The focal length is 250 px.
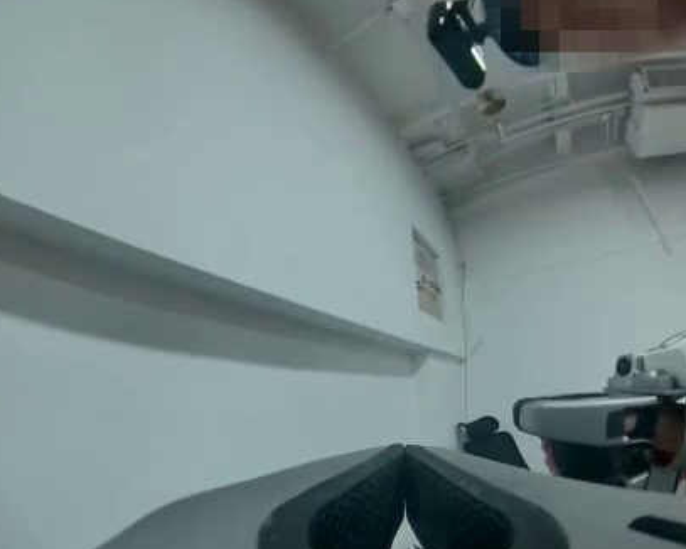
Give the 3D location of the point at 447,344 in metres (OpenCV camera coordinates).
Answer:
(0.681, 0.450, 1.519)

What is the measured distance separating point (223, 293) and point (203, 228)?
191 millimetres

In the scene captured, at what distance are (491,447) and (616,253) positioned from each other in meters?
1.780

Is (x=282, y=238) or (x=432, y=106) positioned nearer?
(x=282, y=238)

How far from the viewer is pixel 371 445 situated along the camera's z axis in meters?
0.945

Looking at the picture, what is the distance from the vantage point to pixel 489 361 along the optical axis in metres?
1.657

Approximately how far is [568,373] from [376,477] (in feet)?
6.549

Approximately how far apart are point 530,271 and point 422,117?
4.922 feet

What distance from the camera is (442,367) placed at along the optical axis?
1480 millimetres

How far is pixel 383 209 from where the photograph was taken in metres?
1.302

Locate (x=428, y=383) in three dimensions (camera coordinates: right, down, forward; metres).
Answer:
(0.493, 0.632, 1.327)

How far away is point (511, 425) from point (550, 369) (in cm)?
50.4

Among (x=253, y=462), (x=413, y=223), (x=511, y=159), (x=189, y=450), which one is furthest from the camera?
(x=511, y=159)

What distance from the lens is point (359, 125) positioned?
136.6cm

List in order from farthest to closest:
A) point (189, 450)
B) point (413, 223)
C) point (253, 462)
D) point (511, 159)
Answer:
point (511, 159) > point (413, 223) > point (253, 462) > point (189, 450)

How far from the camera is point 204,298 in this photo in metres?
0.679

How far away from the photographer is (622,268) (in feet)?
3.999

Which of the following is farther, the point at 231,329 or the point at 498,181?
the point at 498,181

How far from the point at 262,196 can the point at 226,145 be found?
17.3 cm

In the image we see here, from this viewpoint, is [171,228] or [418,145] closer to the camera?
[171,228]

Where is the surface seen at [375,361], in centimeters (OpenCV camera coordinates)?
(14.5, 40.9, 114.5)

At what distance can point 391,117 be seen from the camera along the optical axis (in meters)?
1.846

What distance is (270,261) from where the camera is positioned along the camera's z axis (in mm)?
698
